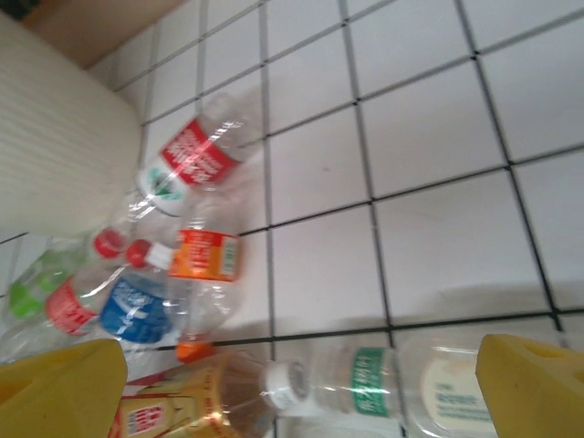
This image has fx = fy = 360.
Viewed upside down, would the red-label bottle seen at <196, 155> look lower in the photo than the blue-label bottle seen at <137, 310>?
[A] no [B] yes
[B]
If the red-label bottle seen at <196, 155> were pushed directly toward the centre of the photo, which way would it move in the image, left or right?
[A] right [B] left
[A]
